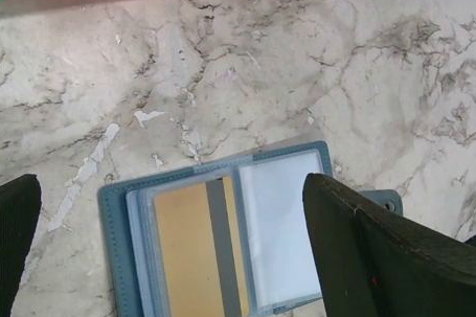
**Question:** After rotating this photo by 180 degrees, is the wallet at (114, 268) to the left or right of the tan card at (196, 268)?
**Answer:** right

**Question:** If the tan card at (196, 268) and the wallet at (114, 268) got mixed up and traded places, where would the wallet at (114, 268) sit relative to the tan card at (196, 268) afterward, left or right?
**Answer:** right

